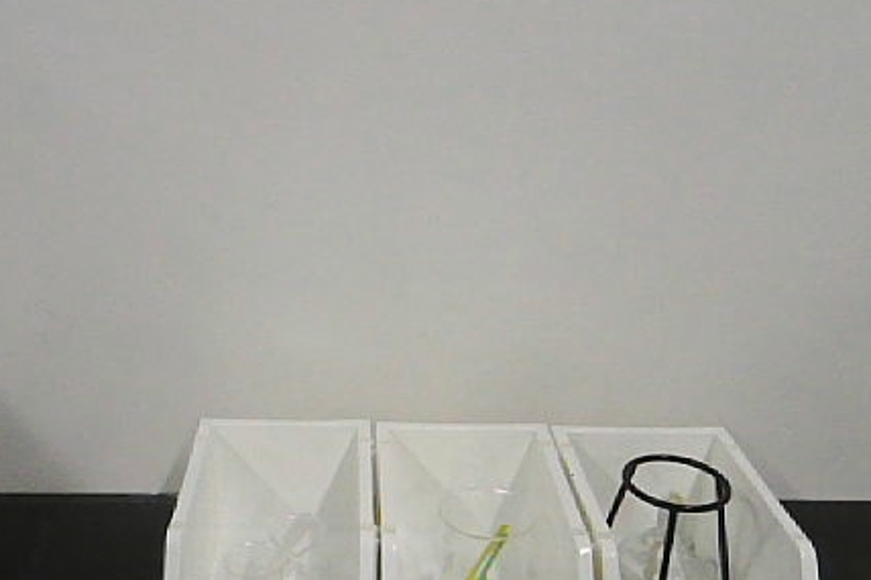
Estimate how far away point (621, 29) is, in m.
0.823
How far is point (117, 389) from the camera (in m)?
0.956
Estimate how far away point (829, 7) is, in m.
0.810
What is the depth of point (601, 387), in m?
0.947
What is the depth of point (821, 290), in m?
0.912
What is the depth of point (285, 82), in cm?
83.9
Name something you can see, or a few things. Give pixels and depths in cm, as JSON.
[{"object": "black wire tripod stand", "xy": [625, 489], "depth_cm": 89.4}, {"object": "green plastic spatula", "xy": [479, 578], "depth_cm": 83.3}, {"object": "small beaker in middle bin", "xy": [469, 517], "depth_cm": 90.5}]
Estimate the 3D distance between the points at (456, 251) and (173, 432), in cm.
32.2
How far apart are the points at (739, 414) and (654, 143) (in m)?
0.281
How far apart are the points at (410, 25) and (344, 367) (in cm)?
30.8
